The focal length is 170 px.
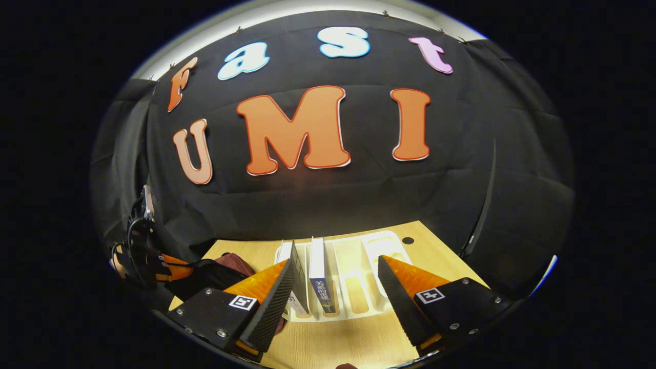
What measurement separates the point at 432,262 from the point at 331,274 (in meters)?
0.388

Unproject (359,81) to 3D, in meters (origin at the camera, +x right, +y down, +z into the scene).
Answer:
(0.094, -0.384, 0.406)

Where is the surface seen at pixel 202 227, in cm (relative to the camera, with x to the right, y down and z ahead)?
(-62.7, 21.6, 61.1)

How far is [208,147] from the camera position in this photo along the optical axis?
1.561 ft

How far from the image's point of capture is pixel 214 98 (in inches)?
15.57

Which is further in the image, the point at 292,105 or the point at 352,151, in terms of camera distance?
the point at 352,151

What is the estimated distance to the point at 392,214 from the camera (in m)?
0.701

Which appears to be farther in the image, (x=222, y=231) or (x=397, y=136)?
(x=222, y=231)

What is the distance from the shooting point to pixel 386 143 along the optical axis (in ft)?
1.671

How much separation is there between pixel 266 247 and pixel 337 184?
474 millimetres

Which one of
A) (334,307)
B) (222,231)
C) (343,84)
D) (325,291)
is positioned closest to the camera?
(325,291)

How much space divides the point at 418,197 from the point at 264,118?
2.282 ft

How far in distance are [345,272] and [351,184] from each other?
35.4 cm

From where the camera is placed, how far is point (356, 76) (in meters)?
0.397

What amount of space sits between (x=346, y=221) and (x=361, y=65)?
2.219 feet

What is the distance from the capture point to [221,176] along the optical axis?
1.754 feet

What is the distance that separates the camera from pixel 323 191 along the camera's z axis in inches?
23.30

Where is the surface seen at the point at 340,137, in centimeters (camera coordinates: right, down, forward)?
(3.6, -18.2, 49.1)

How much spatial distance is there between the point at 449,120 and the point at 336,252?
697 millimetres

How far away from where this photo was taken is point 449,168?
57.6 centimetres

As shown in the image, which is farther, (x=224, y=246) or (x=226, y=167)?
(x=224, y=246)

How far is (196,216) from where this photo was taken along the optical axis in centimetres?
57.7

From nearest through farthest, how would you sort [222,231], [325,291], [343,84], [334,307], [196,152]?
[325,291] → [334,307] → [343,84] → [196,152] → [222,231]
